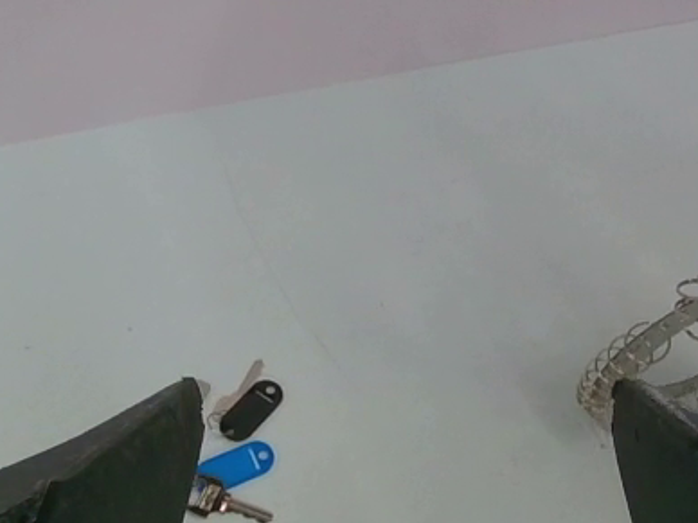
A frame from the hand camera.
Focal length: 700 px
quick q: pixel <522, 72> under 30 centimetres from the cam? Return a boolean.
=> False
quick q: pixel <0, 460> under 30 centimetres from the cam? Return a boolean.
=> False
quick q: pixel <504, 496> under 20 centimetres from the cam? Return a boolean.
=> False
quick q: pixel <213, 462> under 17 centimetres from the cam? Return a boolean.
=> False
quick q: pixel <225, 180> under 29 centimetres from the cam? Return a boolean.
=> False
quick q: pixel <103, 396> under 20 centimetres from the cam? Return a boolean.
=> False
